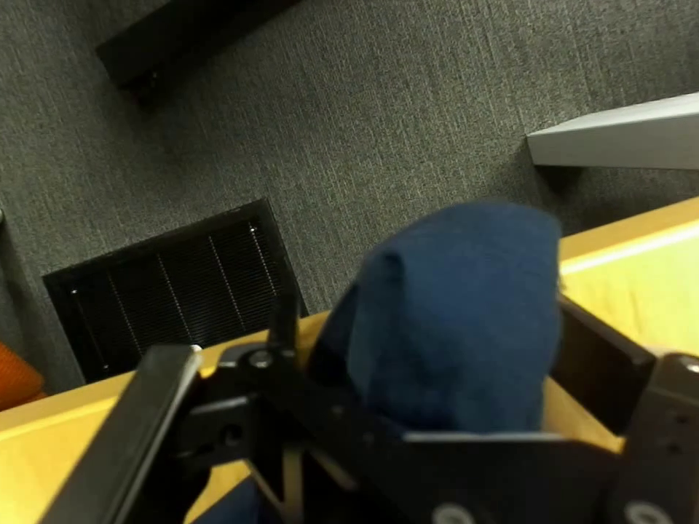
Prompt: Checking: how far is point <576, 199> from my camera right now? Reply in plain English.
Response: In camera coordinates, point <576, 199> has a depth of 930 millimetres.

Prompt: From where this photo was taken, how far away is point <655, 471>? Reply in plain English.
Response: Seen from the camera, point <655, 471> lies at a depth of 77 millimetres.

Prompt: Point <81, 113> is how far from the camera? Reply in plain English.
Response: Point <81, 113> appears at a camera distance of 921 millimetres.

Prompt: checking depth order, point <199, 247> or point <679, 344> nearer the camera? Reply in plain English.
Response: Of the two, point <199, 247> and point <679, 344>, the one nearest the camera is point <679, 344>.

